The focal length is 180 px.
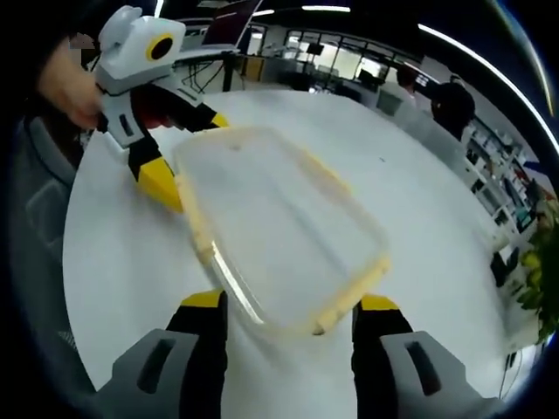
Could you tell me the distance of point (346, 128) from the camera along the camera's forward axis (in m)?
0.451

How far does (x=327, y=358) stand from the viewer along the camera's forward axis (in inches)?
4.42

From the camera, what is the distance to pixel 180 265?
13.7cm

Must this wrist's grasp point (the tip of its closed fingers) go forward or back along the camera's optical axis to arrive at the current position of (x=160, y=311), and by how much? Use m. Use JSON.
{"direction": "back", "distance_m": 0.021}

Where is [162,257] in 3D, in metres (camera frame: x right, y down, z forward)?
(-0.113, 0.041, 0.137)

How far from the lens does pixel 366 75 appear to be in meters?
3.689

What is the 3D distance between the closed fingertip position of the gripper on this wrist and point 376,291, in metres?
0.090

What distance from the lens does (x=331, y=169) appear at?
11.17 inches

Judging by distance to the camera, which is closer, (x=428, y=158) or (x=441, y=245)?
(x=441, y=245)

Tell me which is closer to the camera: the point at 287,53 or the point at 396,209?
the point at 396,209

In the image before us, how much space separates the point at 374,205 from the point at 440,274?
152 mm

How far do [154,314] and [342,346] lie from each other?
0.517 ft

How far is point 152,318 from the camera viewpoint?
0.100 m

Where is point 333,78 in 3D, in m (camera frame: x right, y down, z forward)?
(1.241, -3.645, 3.982)

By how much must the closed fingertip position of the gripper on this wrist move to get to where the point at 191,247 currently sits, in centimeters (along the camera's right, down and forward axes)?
(-9.9, -2.3, 2.4)

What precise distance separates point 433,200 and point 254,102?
1.707 feet

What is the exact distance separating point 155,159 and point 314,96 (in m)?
0.752

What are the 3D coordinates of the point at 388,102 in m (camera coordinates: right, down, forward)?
(1.049, -1.149, 1.474)

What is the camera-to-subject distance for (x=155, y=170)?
0.103 m

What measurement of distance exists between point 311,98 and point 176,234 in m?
0.698

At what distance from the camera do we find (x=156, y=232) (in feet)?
0.492

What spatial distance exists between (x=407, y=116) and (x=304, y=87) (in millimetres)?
4364

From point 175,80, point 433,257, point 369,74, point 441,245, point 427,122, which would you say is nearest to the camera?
point 175,80

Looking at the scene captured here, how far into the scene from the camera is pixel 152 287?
11.6 cm

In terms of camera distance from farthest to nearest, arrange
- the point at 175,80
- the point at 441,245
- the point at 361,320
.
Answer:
the point at 441,245, the point at 175,80, the point at 361,320

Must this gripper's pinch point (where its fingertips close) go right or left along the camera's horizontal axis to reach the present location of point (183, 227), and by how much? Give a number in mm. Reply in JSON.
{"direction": "left", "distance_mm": 114}

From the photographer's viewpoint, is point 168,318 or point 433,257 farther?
point 433,257
